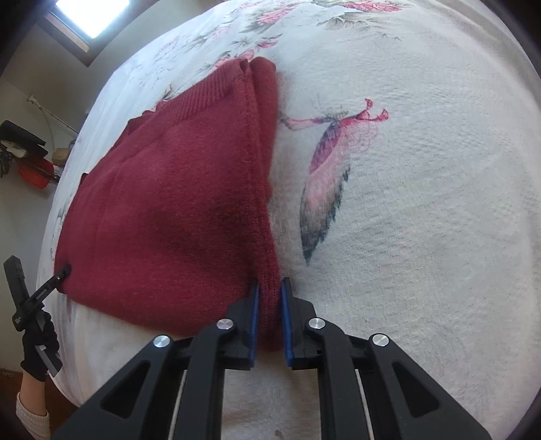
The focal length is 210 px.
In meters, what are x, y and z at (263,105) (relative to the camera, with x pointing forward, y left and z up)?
(0.151, 0.006, 0.104)

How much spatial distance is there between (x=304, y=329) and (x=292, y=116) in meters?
0.150

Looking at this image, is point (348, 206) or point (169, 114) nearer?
point (348, 206)

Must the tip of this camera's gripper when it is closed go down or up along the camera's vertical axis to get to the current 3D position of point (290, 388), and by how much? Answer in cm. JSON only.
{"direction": "down", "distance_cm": 5.3}

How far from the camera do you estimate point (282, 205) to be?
0.128 metres

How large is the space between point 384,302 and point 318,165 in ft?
0.299

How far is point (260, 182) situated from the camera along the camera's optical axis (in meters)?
0.130

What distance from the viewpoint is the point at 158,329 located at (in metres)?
0.138

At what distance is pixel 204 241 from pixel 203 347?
3.30 inches

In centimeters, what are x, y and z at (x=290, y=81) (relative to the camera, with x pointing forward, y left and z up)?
(16.5, -1.9, 14.5)

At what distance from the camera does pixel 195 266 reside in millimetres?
137

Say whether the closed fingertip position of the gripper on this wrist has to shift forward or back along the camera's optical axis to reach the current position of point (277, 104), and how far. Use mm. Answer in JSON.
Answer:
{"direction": "forward", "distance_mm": 26}

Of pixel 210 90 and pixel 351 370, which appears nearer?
pixel 351 370

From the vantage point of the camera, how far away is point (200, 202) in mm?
142

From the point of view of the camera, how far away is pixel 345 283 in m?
0.100

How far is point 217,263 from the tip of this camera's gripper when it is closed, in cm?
3.8

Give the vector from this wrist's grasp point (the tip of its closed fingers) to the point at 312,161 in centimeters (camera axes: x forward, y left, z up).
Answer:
(0.0, -2.6, 8.1)

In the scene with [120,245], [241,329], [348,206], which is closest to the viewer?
[241,329]

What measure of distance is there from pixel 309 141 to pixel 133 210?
7.17 inches

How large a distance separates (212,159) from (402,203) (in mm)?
137

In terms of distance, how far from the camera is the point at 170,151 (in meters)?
0.185

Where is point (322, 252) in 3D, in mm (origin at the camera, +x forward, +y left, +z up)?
(110, -28, -12)

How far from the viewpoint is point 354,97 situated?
13.1cm

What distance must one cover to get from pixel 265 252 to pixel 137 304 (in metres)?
0.128

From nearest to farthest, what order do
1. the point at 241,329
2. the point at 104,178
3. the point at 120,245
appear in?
the point at 241,329 < the point at 120,245 < the point at 104,178

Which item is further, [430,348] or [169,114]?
[169,114]

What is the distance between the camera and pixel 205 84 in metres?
0.193
